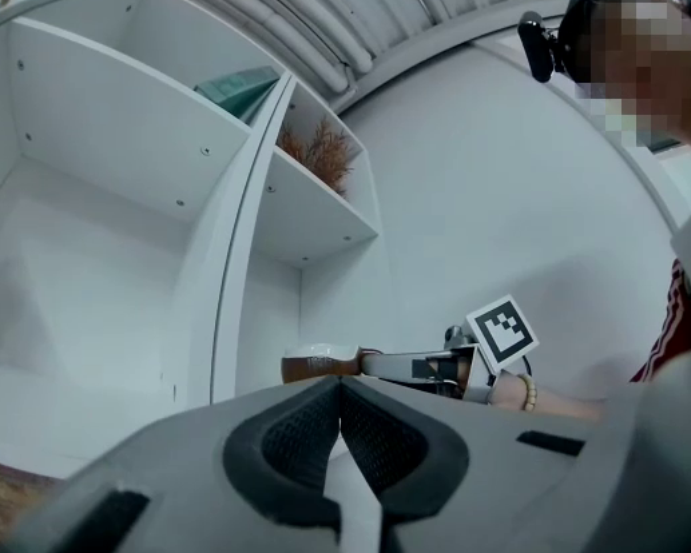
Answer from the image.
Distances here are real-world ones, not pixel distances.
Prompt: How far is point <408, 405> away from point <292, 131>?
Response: 586 mm

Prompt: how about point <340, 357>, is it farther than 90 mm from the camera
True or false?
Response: true

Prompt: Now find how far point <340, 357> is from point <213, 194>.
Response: 254 mm

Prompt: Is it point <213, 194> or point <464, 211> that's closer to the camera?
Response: point <213, 194>

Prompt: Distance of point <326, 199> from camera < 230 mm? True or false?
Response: false

